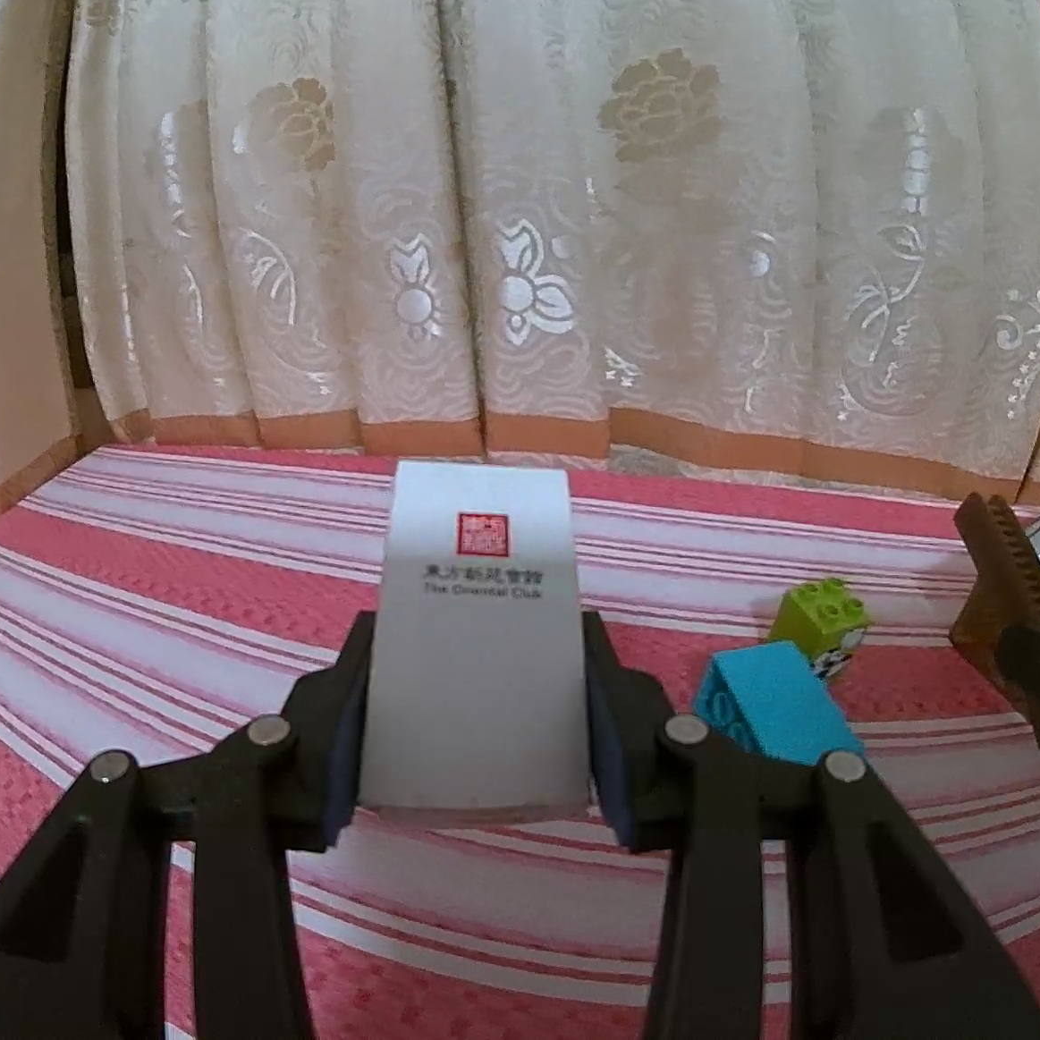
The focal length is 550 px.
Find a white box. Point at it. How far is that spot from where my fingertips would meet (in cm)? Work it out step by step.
Where the fingertips would meet: pixel (474, 631), depth: about 13.1 cm
White box: pixel (478, 638), depth: about 9.9 cm
Forward = object depth - fingertip depth = 9.9 - 13.1 = -3.2 cm
Right of the fingertips: about 0.1 cm
Down from the fingertips: about -0.7 cm
Total distance = sqrt(forward^2 + right^2 + down^2) = sqrt((-3.2)^2 + 0.1^2 + (-0.7)^2) = 3.3 cm
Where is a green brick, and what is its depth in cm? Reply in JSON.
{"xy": [823, 611], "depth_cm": 18.8}
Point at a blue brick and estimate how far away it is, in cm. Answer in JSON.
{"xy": [778, 705], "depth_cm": 15.8}
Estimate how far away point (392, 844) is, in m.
0.15
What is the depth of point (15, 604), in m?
0.24
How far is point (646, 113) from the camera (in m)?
0.29
